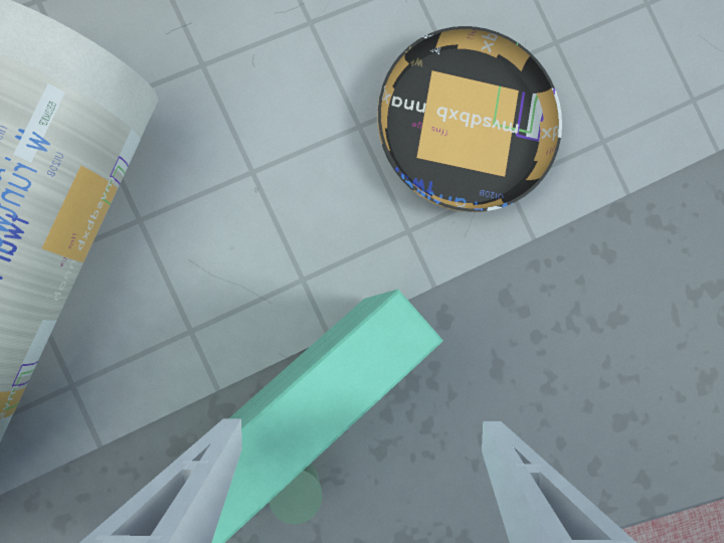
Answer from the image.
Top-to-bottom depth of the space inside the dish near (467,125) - 1 cm
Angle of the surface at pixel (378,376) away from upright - 90 deg
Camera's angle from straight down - 9 deg
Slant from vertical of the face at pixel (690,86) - 90 deg
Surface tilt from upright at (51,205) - 40 deg
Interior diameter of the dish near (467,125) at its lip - 7 cm
